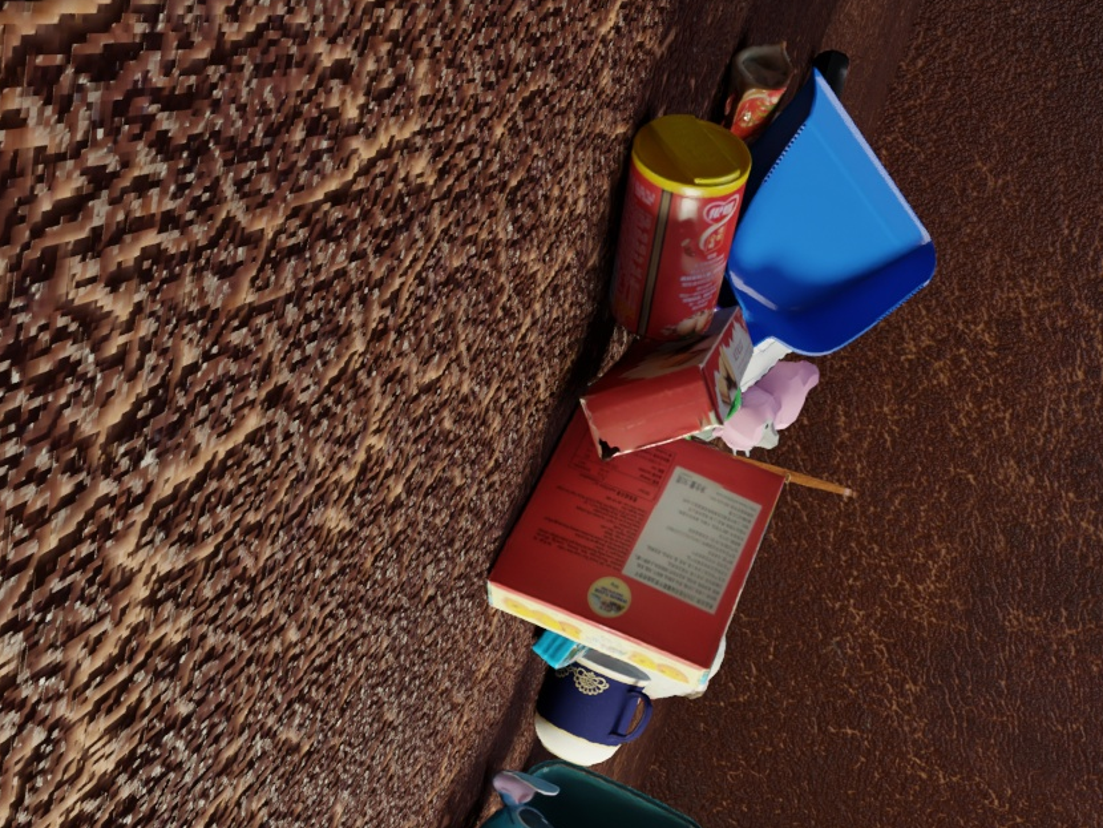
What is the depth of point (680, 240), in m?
0.681
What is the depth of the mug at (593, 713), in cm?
107.6
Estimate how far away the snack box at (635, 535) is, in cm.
75.9
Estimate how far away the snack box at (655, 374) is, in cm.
78.9
